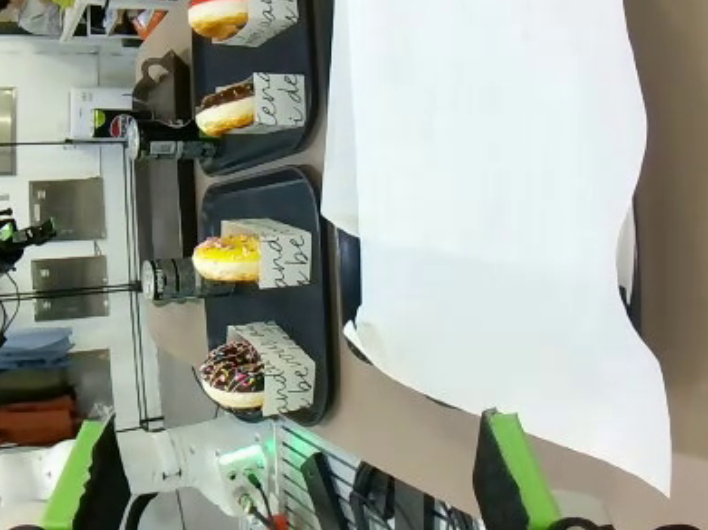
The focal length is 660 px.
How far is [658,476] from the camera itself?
0.932 feet

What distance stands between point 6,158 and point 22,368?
137.7cm

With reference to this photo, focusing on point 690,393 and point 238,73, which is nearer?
point 690,393

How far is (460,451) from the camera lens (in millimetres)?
473

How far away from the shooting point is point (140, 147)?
2.526 feet

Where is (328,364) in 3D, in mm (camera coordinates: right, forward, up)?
(-23, 621, -95)

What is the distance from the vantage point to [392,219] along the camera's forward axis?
49.5cm

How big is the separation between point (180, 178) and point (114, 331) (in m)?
3.495

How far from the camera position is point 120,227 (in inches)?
162.06

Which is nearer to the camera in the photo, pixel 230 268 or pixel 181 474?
pixel 230 268

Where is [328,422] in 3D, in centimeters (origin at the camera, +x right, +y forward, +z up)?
(-2.3, 63.9, -15.7)

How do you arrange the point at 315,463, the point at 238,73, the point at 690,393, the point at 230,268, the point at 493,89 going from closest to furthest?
the point at 690,393
the point at 493,89
the point at 230,268
the point at 238,73
the point at 315,463

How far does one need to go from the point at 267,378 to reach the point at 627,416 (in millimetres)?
398

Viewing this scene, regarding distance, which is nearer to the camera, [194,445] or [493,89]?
[493,89]

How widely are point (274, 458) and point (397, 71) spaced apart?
31.69 inches

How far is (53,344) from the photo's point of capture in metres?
3.946

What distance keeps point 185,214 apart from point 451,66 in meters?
0.622

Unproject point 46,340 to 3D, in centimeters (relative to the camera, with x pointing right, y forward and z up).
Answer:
(-198.9, 392.1, -51.1)

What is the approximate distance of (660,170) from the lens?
1.037 ft

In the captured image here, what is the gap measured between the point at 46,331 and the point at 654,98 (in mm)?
4228

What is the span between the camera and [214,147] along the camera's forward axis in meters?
0.833

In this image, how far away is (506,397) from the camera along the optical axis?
39.5 cm

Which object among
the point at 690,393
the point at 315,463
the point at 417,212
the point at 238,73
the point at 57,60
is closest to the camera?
the point at 690,393
